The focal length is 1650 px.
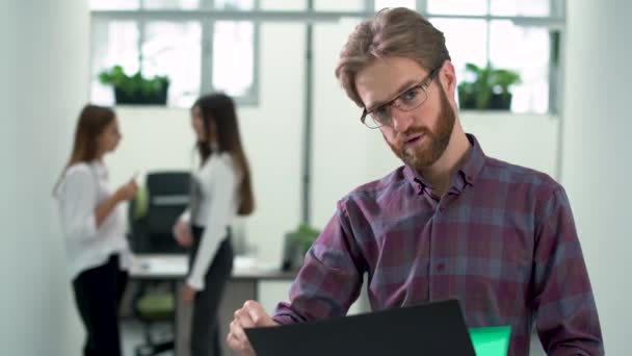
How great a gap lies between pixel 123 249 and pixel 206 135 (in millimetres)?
633

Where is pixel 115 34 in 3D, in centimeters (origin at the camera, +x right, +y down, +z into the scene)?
(-155, -111, 1280)

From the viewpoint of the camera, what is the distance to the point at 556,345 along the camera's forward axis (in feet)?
7.58

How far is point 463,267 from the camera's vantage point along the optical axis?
2409 mm

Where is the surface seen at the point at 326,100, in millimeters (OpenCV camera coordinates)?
(82, -581, 12396)

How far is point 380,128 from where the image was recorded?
8.03ft

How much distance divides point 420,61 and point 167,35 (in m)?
10.5

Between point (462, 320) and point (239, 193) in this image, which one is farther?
point (239, 193)

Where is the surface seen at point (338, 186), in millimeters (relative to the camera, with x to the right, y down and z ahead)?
(166, 65, 12237)

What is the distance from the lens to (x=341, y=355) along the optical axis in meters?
2.05

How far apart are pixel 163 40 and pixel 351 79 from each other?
33.9 ft

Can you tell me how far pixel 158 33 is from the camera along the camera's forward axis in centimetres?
1280

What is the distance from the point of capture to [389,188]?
101 inches

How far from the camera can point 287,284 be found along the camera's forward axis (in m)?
9.34

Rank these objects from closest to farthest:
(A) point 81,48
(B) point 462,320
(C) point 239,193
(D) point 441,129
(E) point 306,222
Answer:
(B) point 462,320
(D) point 441,129
(C) point 239,193
(A) point 81,48
(E) point 306,222

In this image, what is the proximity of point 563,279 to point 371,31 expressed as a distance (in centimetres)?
46

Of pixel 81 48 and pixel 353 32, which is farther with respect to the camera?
pixel 81 48

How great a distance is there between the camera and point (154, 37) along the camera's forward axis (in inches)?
503

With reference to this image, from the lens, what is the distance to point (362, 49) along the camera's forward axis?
242cm

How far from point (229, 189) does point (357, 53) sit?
4.69 meters

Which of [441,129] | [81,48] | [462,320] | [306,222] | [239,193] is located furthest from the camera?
[306,222]

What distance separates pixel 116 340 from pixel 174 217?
13.2ft

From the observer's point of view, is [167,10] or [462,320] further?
[167,10]
